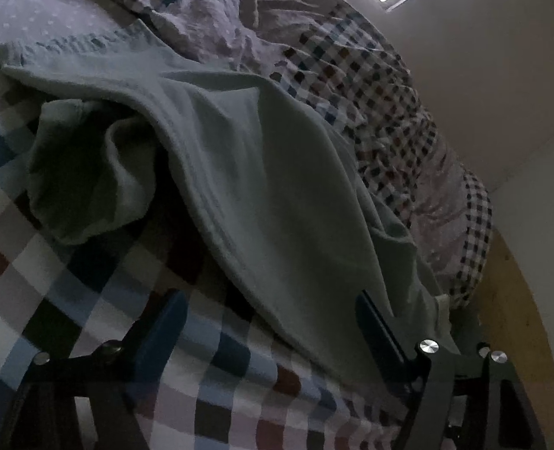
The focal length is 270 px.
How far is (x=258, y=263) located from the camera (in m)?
0.195

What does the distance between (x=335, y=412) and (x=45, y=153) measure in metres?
0.274

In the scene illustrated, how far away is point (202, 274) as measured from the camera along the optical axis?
0.178 metres

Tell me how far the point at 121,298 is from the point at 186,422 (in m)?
0.076

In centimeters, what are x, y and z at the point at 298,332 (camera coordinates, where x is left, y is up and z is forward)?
(-1.8, -8.9, 20.8)

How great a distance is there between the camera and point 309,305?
0.730 feet

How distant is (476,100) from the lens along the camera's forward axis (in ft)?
2.918

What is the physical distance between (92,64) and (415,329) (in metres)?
0.508

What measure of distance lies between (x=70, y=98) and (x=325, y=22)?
0.635 metres

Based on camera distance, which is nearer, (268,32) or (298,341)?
(298,341)

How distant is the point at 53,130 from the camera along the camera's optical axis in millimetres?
88

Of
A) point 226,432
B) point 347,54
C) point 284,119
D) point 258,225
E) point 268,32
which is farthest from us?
point 347,54

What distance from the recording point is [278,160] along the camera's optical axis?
0.234 meters

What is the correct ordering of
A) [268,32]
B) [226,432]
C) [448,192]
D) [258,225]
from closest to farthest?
1. [226,432]
2. [258,225]
3. [268,32]
4. [448,192]

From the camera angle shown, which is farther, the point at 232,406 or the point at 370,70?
the point at 370,70

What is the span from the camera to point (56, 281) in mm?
96

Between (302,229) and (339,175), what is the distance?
60 millimetres

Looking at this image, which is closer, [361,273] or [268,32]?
[361,273]

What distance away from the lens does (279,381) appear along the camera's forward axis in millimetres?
162

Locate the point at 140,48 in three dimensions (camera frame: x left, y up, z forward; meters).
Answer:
(0.170, 0.224, 0.249)

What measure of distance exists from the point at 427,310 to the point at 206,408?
0.328 metres

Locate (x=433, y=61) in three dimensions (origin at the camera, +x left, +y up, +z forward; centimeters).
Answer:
(-67.4, 69.1, 83.6)

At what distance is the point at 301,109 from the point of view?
246 millimetres
